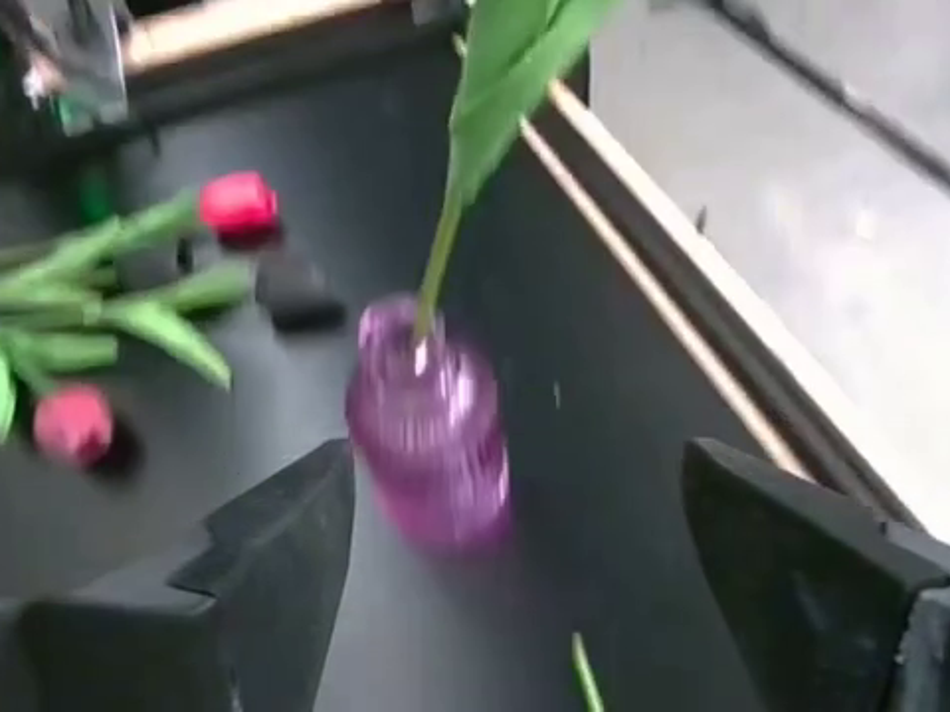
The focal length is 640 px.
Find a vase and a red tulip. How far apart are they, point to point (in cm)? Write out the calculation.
Vase: pixel (424, 412), depth ≈ 23.6 cm
Red tulip: pixel (72, 414), depth ≈ 33.0 cm
Difference in the image plane ≈ 19.0 cm
Depth difference = 33.0 − 23.6 = 9.4 cm
Total distance = √(difference in the image plane² + depth difference²) = √(19.0² + 9.4²) = 21.2 cm
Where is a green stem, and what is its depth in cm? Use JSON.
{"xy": [450, 224], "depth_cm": 16.7}
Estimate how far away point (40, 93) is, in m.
0.495
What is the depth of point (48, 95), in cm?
50.1
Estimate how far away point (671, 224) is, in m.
0.393
